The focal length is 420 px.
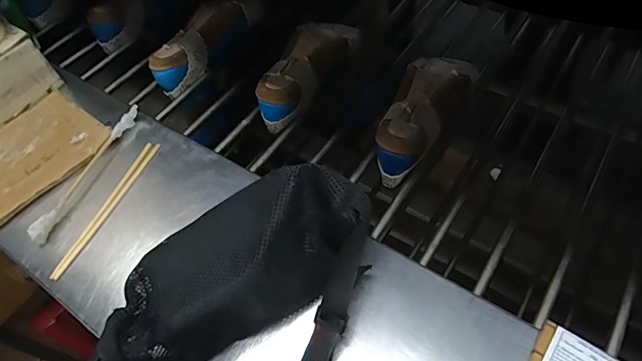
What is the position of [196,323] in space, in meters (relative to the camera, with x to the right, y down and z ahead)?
(-0.100, 0.115, 0.340)

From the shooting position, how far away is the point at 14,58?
0.589 m

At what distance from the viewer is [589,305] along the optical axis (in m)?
0.671

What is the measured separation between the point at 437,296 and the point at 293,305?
140 mm

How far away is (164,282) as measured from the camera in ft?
1.227

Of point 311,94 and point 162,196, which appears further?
point 311,94

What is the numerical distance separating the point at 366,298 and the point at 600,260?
22.24 inches

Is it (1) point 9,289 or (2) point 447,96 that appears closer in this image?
(2) point 447,96

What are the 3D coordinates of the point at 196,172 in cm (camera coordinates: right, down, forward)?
(-15.5, -1.0, 52.7)

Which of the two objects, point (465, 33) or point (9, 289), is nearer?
point (9, 289)

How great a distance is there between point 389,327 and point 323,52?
1.367 feet

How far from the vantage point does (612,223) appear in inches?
29.75

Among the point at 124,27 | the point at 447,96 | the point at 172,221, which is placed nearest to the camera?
the point at 172,221

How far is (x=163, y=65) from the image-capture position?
0.657 meters

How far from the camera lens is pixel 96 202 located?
545 millimetres

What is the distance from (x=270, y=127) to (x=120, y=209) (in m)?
0.228

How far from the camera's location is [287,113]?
0.604 m

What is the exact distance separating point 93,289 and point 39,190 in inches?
6.71

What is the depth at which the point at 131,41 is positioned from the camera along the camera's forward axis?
0.786 m

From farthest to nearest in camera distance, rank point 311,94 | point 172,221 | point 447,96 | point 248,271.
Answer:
point 311,94
point 447,96
point 172,221
point 248,271

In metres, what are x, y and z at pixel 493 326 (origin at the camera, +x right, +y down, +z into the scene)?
(0.159, 0.135, 0.391)

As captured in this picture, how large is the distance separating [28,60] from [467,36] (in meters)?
0.986

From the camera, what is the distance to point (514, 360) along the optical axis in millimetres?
369
